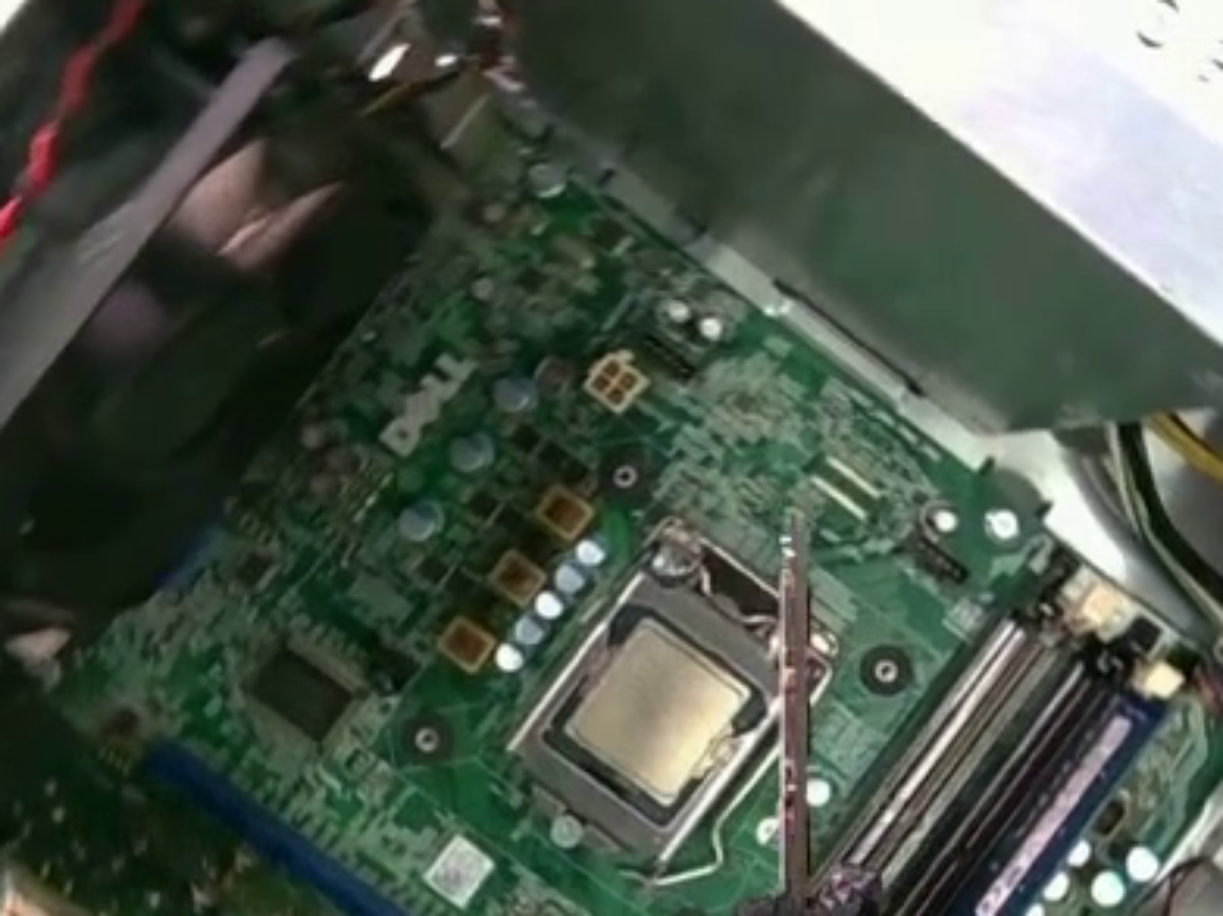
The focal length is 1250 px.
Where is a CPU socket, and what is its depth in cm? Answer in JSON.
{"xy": [642, 736], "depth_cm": 27.8}
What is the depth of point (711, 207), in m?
0.270
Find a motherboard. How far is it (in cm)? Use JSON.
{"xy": [405, 789], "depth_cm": 28.2}
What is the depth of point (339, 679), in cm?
28.1
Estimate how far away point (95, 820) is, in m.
0.234
